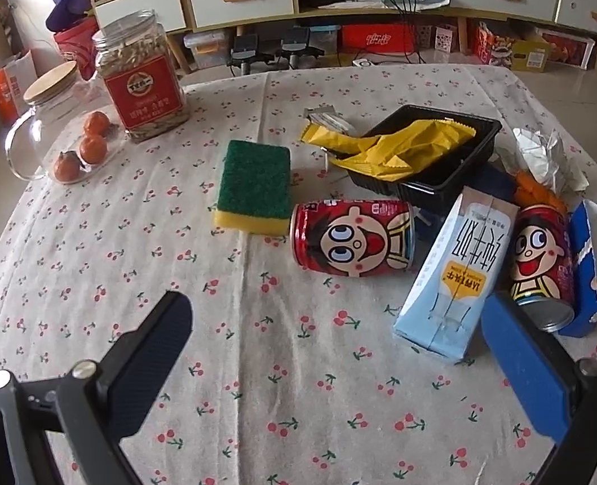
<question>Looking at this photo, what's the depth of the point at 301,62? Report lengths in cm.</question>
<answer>114.6 centimeters</answer>
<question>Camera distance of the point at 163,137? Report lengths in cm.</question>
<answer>40.2 centimeters</answer>
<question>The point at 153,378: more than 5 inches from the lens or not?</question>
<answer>no</answer>
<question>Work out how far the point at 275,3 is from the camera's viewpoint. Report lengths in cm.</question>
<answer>96.7 centimeters</answer>
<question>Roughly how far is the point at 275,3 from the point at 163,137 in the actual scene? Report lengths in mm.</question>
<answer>879 millimeters</answer>
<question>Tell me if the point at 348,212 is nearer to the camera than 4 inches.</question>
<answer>no</answer>
